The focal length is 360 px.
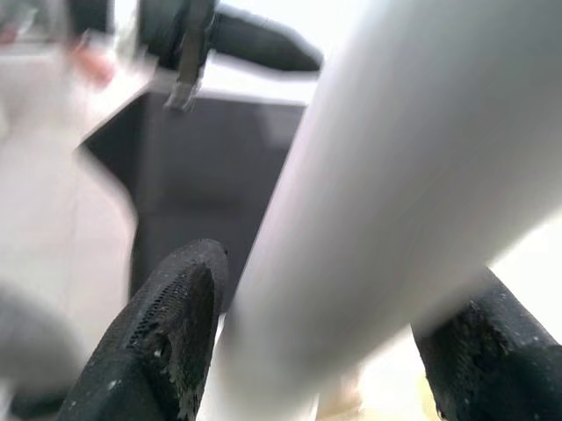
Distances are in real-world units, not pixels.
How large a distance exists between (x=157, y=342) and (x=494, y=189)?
0.064m

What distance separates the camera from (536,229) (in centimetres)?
6.8

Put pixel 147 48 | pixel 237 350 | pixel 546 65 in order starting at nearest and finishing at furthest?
pixel 546 65, pixel 237 350, pixel 147 48

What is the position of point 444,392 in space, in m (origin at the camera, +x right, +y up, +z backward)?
(0.033, -0.038, -0.072)

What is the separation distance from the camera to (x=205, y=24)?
179 mm

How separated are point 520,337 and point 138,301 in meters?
0.068

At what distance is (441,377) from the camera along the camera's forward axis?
0.073 m

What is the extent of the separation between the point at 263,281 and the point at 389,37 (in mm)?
52

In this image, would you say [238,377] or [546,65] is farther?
[238,377]

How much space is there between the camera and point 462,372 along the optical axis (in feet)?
0.223

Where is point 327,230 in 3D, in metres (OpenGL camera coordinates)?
(0.008, -0.004, -0.062)

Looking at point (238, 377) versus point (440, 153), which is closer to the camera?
point (440, 153)

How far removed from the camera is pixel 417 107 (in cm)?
6.1

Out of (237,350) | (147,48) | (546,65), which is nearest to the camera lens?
(546,65)

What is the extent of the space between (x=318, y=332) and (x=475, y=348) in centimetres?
2.9

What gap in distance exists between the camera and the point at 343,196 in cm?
6.2

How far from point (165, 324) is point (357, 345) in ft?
0.124

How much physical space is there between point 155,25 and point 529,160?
175 mm

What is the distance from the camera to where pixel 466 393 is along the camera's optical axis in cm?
6.7

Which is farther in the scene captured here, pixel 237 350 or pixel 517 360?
pixel 237 350

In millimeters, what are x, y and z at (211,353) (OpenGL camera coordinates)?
(-16, -35, -84)

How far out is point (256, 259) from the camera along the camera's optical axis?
82 mm

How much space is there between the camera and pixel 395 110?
0.062m
